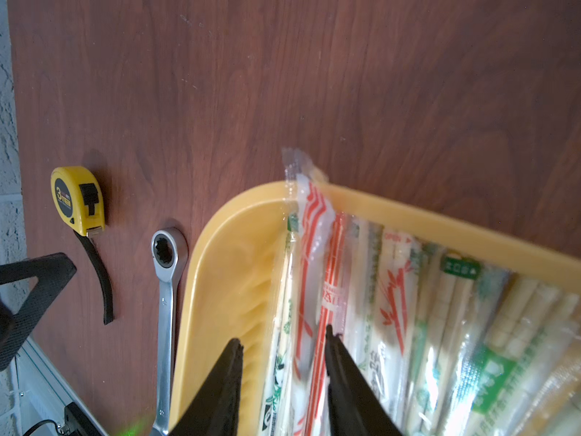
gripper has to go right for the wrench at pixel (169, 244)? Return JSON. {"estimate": false}
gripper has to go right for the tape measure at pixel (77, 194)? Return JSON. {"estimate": false}
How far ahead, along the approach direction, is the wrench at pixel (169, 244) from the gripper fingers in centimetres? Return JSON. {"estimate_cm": 10.4}
